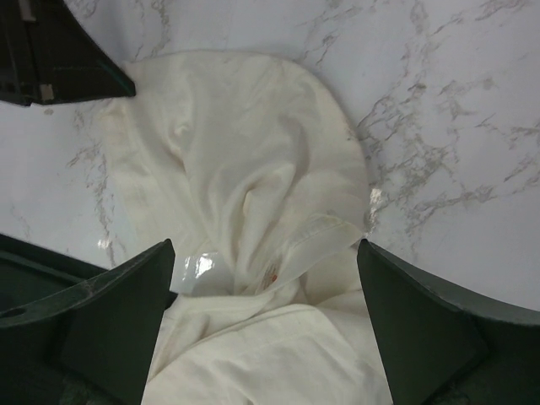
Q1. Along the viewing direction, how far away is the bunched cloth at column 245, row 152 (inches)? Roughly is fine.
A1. 11 inches.

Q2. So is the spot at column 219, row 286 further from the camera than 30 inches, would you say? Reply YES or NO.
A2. NO.

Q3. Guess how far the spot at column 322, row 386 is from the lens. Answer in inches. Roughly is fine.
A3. 10 inches.

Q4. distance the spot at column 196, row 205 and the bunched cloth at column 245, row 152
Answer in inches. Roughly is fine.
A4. 3 inches.

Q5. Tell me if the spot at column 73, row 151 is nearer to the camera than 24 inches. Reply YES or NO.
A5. YES.

